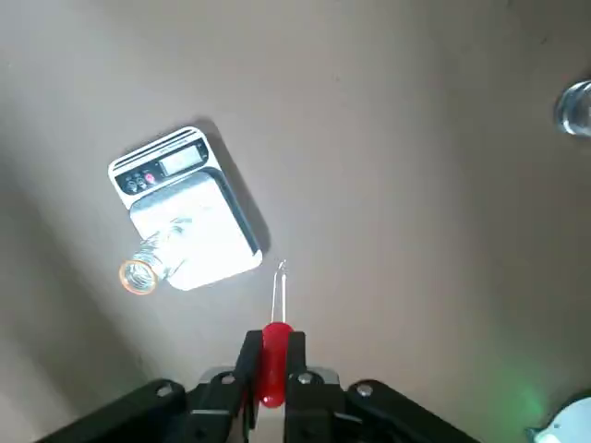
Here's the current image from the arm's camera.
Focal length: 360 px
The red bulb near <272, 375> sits 127 mm from the camera.
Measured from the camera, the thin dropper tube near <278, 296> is 530 mm away.
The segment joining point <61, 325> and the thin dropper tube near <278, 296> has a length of 379 mm.
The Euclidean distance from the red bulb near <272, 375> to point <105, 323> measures 560 mm.
